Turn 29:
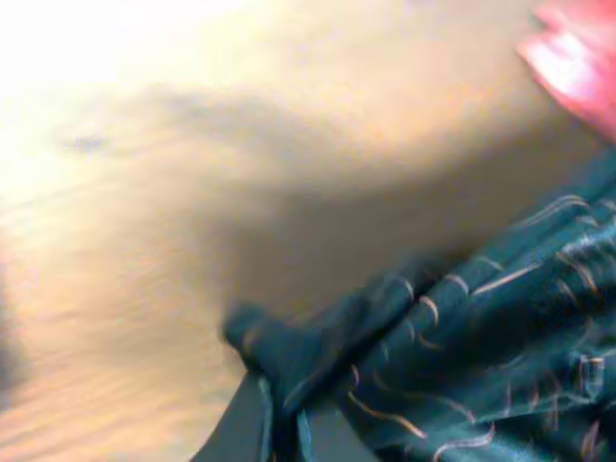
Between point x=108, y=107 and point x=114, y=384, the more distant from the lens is point x=108, y=107.
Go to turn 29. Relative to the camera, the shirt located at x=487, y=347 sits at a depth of 25.3 cm.
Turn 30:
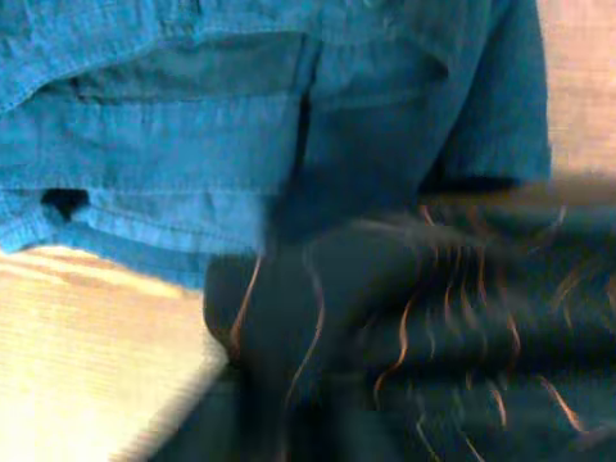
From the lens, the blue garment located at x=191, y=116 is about 18.0 cm away.
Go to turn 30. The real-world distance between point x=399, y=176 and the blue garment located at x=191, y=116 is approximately 9.3 cm.
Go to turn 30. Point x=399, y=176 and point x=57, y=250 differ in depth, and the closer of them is point x=399, y=176.
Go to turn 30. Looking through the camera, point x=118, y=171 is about 18.2 cm away.
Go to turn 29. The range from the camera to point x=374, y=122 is 33.8 cm.
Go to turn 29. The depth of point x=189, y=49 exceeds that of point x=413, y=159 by 5.6 cm.
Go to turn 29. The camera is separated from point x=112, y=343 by 27.6 cm.
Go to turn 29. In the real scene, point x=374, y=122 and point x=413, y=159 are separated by 4.5 cm, point to point.
